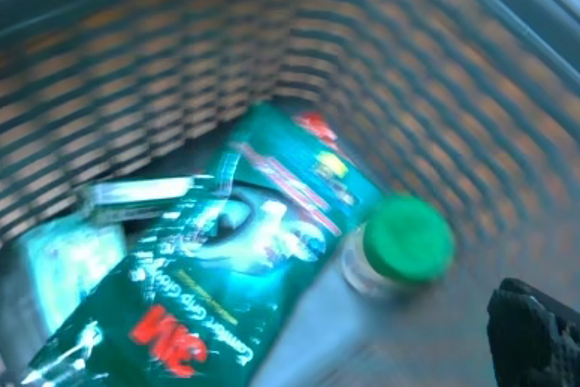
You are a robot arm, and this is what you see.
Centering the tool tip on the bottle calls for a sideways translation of 0.122 m right.
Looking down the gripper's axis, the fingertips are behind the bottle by 0.232 m.
